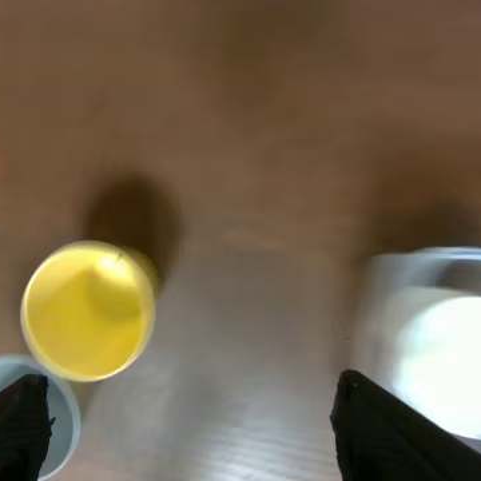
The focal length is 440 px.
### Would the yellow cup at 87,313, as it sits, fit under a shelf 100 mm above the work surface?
Yep

